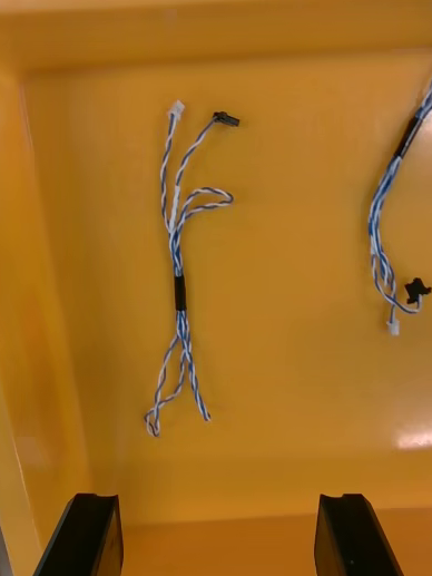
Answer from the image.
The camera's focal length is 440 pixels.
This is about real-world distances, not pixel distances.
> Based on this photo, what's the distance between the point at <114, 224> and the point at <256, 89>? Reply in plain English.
A string stretched from the point at <114, 224> to the point at <256, 89> would measure 9.4 cm.
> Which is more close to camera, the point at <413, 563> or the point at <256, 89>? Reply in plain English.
Of the point at <413, 563> and the point at <256, 89>, the one in front from the camera's view is the point at <256, 89>.
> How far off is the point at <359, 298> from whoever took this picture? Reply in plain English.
Looking through the camera, the point at <359, 298> is about 23.2 cm away.
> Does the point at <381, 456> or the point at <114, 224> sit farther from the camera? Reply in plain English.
Out of the point at <381, 456> and the point at <114, 224>, the one further from the camera is the point at <381, 456>.
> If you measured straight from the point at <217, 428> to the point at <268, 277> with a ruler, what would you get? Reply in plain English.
The real-world distance between the point at <217, 428> and the point at <268, 277> is approximately 9.5 cm.
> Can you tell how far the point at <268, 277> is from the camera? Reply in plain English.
Seen from the camera, the point at <268, 277> lies at a depth of 22.9 cm.
